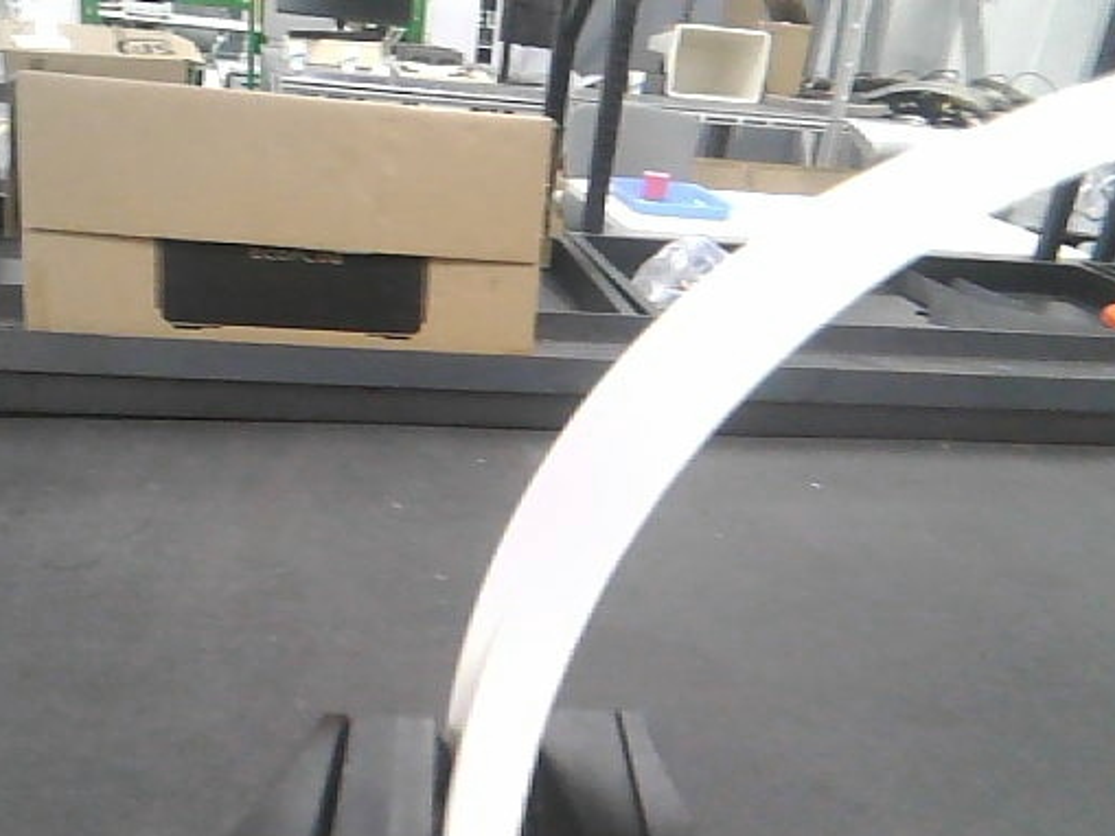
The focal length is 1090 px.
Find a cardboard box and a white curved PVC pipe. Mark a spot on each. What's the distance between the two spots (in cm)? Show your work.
Cardboard box: pixel (196, 213), depth ≈ 98.0 cm
White curved PVC pipe: pixel (728, 333), depth ≈ 9.4 cm
Gap in the image plane ≈ 34.5 cm
Depth gap = 98.0 - 9.4 = 88.6 cm
Distance = √(gap in the image plane² + depth gap²) = √(34.5² + 88.6²) = 95.1 cm
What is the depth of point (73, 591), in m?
0.744
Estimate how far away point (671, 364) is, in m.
0.095
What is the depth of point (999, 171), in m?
0.089
